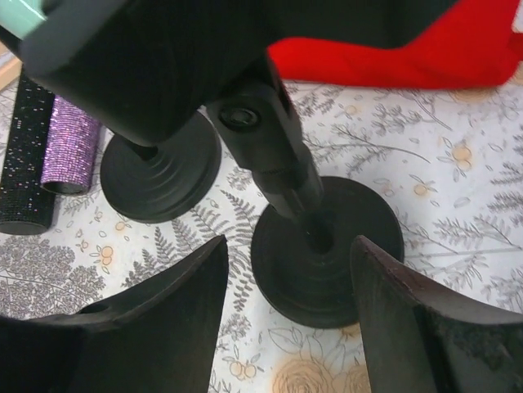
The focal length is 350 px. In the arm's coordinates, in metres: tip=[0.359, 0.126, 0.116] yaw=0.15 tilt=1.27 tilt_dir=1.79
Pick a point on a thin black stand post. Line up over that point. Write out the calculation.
Thin black stand post: at (254, 114)
Going straight down, the gripper lands at: (321, 281)
Gap right in the image ≈ 0.006 m, ignoring height (the point only appears left of the landing spot because of the viewpoint)
Gap up in the image ≈ 0.018 m
Image right, in the arm's axes = (cos(yaw), sin(yaw)) = (cos(0.15), sin(0.15)) = (0.989, 0.149)
Image up, in the arm's axes = (-sin(yaw), cos(yaw)) = (-0.149, 0.989)
Move = gap right * image right + gap up * image up = 0.006 * (0.989, 0.149) + 0.018 * (-0.149, 0.989) = (0.003, 0.019) m
New position = tip + move = (0.359, 0.126) + (0.003, 0.019) = (0.362, 0.145) m
Length of the move = sqrt(0.003^2 + 0.019^2) = 0.019 m
Already lined up (within 0.02 m)? 0.019 < 0.02, so yes
